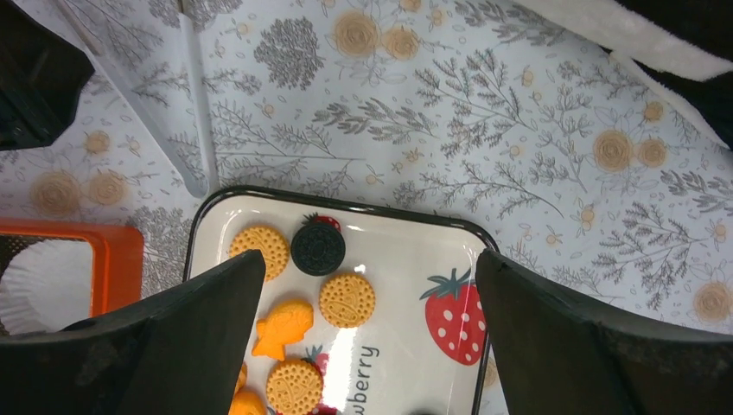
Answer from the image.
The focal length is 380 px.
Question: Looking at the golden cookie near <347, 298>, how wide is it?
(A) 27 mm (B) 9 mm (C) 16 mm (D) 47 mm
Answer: (D)

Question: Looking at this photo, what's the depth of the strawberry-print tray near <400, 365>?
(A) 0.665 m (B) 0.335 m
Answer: (B)

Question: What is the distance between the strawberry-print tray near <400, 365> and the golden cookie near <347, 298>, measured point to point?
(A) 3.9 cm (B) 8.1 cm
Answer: (B)

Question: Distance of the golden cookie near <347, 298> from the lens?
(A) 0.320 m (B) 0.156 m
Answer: (A)

